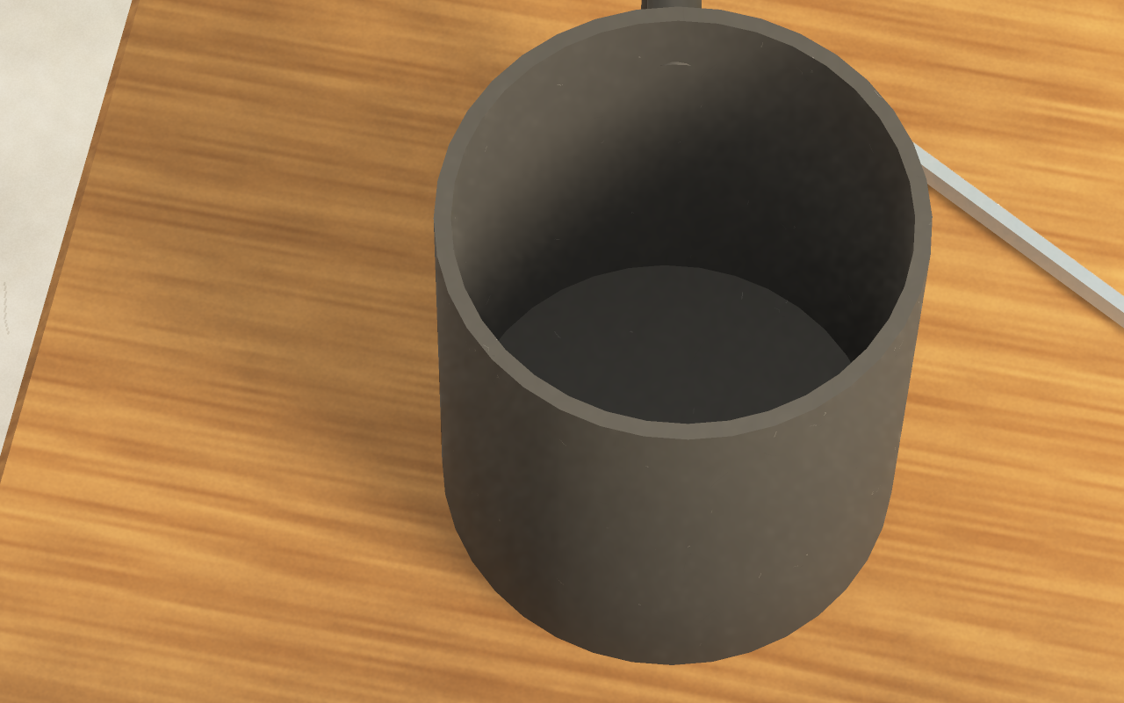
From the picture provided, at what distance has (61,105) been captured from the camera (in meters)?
1.806

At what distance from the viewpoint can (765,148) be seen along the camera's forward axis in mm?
824

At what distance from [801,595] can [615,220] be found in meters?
0.083

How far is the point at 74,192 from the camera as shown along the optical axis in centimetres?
178.6

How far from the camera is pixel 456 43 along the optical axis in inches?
35.41

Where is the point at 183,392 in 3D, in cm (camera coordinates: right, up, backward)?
(-7.3, -0.8, -86.1)

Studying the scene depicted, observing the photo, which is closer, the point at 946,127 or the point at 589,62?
the point at 589,62

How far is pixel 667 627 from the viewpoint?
0.820 m

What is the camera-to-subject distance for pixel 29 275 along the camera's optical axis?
1.768m

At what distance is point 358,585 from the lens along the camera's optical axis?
84.2 cm

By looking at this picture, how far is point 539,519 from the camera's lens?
79.8 centimetres

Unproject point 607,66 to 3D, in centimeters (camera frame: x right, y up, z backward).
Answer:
(0.8, 5.1, -80.2)

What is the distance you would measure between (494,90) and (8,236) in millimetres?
1013

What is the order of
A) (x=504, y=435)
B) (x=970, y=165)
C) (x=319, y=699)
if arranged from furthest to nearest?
(x=970, y=165)
(x=319, y=699)
(x=504, y=435)

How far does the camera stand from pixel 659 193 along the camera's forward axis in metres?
0.846

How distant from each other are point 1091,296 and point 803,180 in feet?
0.247

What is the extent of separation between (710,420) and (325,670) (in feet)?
0.292

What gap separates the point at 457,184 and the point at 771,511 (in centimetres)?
8.0

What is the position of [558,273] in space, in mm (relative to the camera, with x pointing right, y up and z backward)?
(-1, 15, -862)

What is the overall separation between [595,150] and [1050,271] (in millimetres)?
102

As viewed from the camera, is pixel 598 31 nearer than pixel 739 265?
Yes

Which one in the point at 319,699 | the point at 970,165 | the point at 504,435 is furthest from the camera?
the point at 970,165
